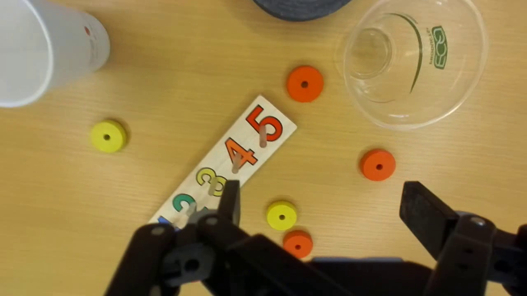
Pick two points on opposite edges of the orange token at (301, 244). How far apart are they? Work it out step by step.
True size ≈ 3.8 cm
Opposite edges: (286, 234), (311, 251)
Size in pixels = √((311 - 286)² + (251 - 234)²) = 30 px
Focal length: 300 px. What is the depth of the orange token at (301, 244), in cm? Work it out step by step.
Distance = focal length × true size / size in pixels = 300 × 3.8 / 30 = 38.0 cm
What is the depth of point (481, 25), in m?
0.29
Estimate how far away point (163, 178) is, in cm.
35.8
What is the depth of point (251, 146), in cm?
32.9
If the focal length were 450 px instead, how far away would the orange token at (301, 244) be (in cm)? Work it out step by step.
Distance = focal length × true size / size in pixels = 450 × 3.8 / 30 = 57.0 cm
